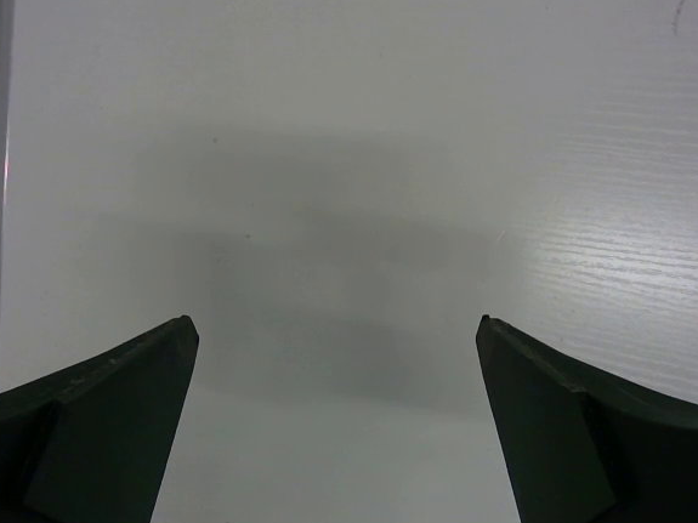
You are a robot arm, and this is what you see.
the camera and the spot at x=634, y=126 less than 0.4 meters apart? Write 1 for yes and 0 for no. 1
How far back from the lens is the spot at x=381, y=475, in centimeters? 23.3
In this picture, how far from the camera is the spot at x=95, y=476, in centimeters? 9.3
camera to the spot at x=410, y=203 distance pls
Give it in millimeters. 222
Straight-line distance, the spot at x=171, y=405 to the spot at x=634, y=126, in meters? 0.204
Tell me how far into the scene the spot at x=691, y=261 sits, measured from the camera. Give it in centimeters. 19.3
